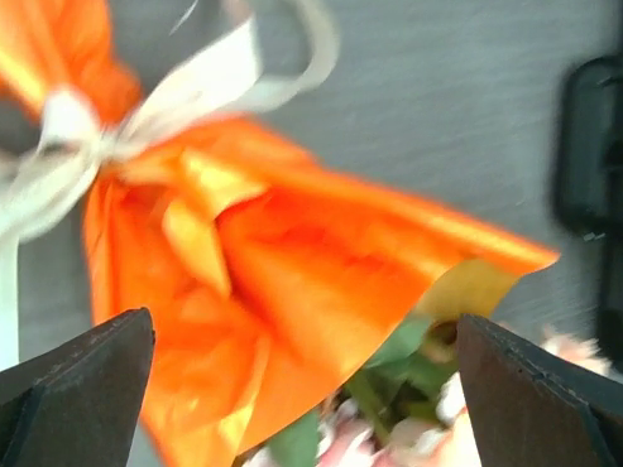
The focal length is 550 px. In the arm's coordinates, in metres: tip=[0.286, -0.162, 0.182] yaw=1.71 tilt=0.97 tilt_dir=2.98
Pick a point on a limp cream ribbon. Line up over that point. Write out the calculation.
Limp cream ribbon: pixel (9, 196)
Where the gripper would land: (203, 301)
Error right in the image ≈ -0.083 m
Error up in the image ≈ 0.045 m
Image right, in the arm's axes = (cos(yaw), sin(yaw)) = (cos(1.71), sin(1.71)) = (-0.139, 0.990)
Image up, in the arm's axes = (-sin(yaw), cos(yaw)) = (-0.990, -0.139)
Move = error right · image right + error up · image up = -0.083 · (-0.139, 0.990) + 0.045 · (-0.990, -0.139) = (-0.033, -0.088) m
Target = tip + move = (0.286, -0.162) + (-0.033, -0.088) = (0.253, -0.250) m
Length of the move = √((-0.033)² + (-0.088)²) = 0.094 m
Lined up to begin with (within 0.02 m)? 0.094 ≥ 0.02, so no
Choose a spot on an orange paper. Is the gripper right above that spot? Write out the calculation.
Orange paper: pixel (279, 258)
Where the gripper would land: (203, 301)
Error right in the image ≈ 0.032 m
Error up in the image ≈ 0.021 m
Image right, in the arm's axes = (cos(yaw), sin(yaw)) = (cos(1.71), sin(1.71)) = (-0.139, 0.990)
Image up, in the arm's axes = (-sin(yaw), cos(yaw)) = (-0.990, -0.139)
Move = error right · image right + error up · image up = 0.032 · (-0.139, 0.990) + 0.021 · (-0.990, -0.139) = (-0.025, 0.029) m
Target = tip + move = (0.286, -0.162) + (-0.025, 0.029) = (0.261, -0.133) m
Length of the move = √((-0.025)² + 0.029²) = 0.038 m
Lined up (within 0.02 m)? 0.038 ≥ 0.02, so no
